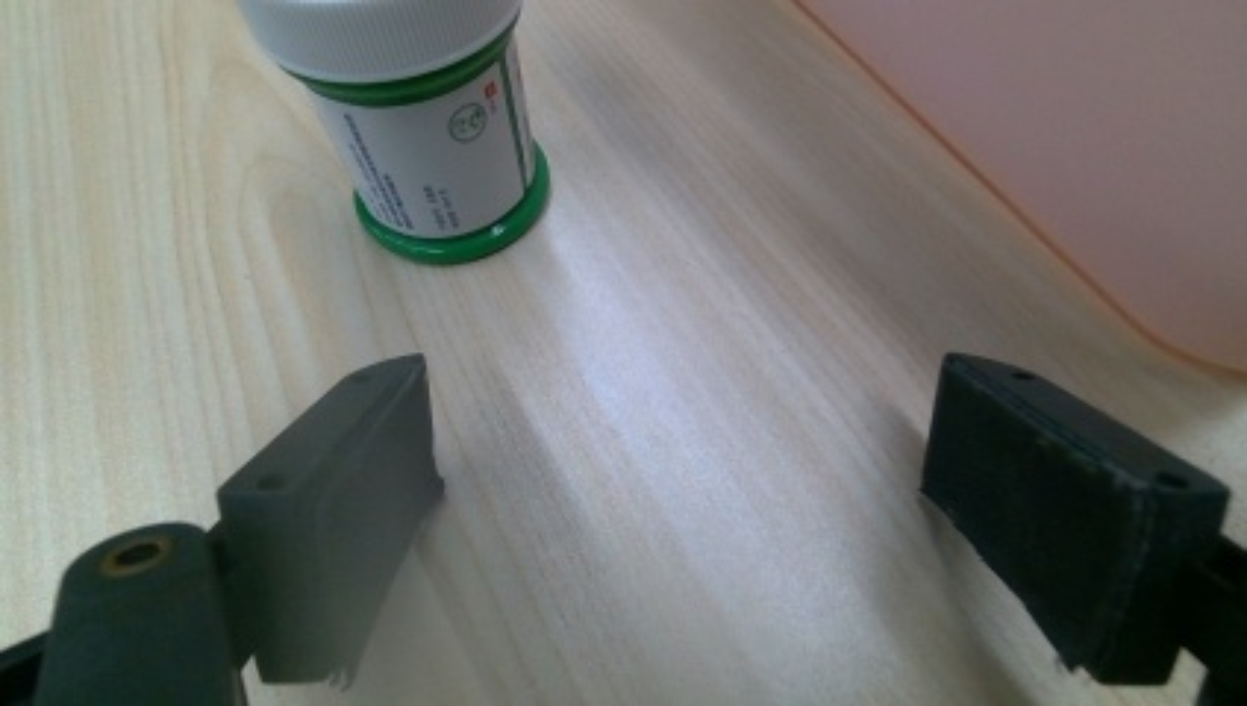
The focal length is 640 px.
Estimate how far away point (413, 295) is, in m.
0.12
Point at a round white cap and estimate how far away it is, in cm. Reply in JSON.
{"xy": [336, 39], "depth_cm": 8.0}
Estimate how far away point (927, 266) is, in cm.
12.2
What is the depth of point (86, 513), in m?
0.10
